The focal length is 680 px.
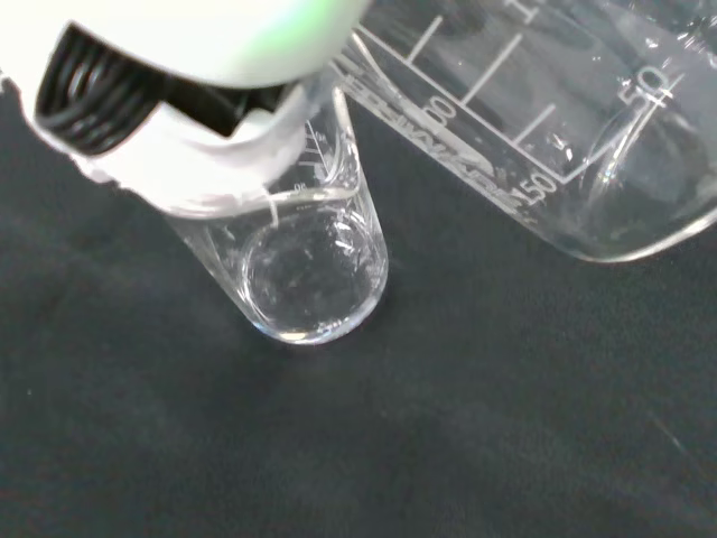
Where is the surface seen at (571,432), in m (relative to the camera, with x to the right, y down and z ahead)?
(0.072, 0.056, 0.236)

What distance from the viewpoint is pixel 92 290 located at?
0.987 feet

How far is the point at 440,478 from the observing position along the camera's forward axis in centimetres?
23.6

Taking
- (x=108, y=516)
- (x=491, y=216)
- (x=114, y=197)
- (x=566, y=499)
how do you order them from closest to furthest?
1. (x=566, y=499)
2. (x=108, y=516)
3. (x=491, y=216)
4. (x=114, y=197)

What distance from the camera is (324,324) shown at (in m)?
0.260

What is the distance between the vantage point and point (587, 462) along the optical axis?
23.0 centimetres

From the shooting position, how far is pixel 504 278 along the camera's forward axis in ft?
0.879

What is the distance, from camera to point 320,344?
0.881 feet

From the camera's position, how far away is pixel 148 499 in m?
0.252

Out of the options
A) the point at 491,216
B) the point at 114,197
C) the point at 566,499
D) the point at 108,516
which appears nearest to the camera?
the point at 566,499

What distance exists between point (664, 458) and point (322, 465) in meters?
0.115

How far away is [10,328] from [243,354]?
0.356ft

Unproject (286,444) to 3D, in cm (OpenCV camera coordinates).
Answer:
(-2.8, 6.4, 25.2)

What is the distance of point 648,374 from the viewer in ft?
0.789

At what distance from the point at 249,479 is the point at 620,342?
0.142m

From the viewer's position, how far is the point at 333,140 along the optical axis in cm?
19.4

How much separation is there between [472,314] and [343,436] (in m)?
0.067

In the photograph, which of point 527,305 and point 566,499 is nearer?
point 566,499

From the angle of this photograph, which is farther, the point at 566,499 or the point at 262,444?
the point at 262,444

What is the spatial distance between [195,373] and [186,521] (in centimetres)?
5.6

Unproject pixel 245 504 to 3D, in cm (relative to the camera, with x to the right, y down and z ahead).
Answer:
(-4.1, 8.3, 24.4)

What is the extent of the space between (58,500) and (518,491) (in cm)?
16.8

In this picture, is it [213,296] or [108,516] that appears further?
[213,296]
